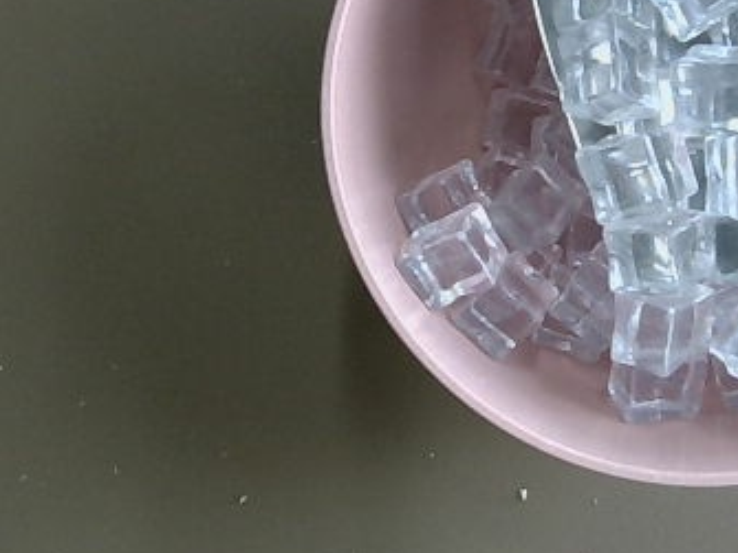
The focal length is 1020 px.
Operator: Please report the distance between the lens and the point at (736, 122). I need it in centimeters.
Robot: 26.0cm
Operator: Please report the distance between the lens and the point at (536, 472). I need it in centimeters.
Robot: 35.9cm
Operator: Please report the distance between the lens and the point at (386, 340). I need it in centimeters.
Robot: 36.5cm
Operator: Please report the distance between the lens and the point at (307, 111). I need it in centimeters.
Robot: 36.9cm
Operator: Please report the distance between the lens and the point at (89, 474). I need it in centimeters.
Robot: 37.6cm
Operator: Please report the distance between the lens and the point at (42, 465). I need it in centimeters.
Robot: 37.8cm
